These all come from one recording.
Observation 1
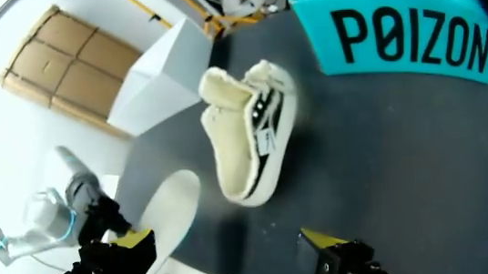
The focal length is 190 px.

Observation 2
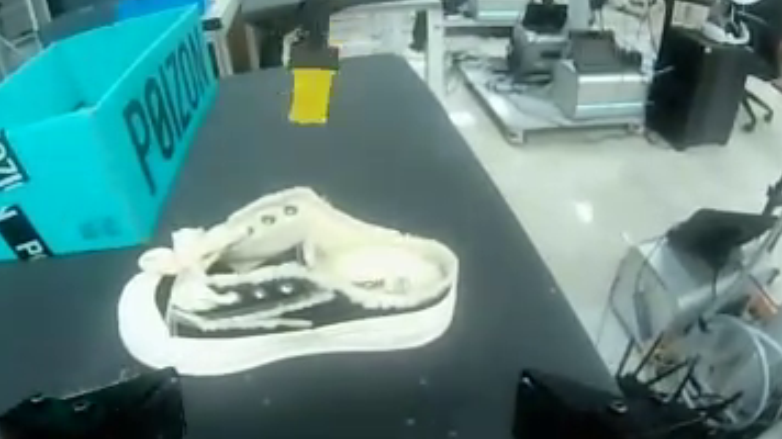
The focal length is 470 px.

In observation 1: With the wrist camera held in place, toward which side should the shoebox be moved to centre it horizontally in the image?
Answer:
Left.
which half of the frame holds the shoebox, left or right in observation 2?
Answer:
Left.
